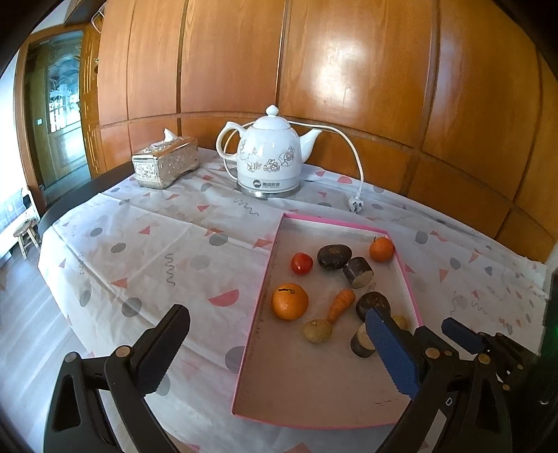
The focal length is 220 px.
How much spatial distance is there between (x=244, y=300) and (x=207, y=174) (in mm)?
417

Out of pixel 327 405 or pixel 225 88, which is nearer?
pixel 327 405

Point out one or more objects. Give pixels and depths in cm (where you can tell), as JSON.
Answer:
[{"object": "silver tissue box", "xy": [166, 162], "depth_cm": 45.6}, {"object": "white floral kettle", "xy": [269, 159], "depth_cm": 40.6}, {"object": "carrot", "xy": [341, 305], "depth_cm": 22.8}, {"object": "small stool", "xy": [26, 233]}, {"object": "tomato", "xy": [302, 263], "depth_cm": 27.0}, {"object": "pink-rimmed tray", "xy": [261, 296], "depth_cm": 22.0}]

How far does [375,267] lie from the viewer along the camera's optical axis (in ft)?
0.991

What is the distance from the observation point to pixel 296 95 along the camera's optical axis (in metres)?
0.464

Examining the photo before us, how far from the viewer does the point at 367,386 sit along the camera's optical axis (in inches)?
6.47

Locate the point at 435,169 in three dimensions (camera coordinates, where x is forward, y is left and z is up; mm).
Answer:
(424, -414, 189)

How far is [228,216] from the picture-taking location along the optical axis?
38.5cm

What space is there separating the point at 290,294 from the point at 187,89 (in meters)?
0.732

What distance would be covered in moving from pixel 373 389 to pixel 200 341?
0.186 m

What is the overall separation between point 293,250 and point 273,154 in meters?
0.206

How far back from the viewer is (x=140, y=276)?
0.837ft

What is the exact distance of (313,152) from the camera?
1.771 ft

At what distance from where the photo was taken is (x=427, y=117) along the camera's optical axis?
1.183 ft

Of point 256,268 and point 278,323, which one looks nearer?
point 278,323

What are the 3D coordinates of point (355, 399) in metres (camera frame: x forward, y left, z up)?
(0.155, -0.075, -0.151)

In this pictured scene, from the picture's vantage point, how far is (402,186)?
490 mm

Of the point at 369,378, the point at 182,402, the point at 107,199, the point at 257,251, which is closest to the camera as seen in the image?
the point at 182,402
